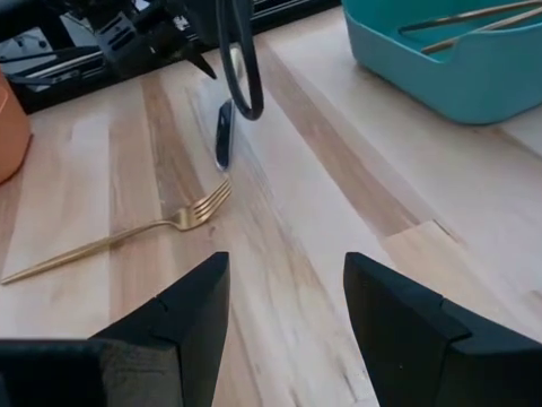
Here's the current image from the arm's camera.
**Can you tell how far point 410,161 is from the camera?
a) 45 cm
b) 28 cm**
b

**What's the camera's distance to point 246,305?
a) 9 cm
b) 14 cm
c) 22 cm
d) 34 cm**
c

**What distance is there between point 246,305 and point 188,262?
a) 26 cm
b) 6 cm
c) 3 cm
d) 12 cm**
b

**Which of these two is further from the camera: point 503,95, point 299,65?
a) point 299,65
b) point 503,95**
a

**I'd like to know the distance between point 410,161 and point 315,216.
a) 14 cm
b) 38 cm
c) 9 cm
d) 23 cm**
c

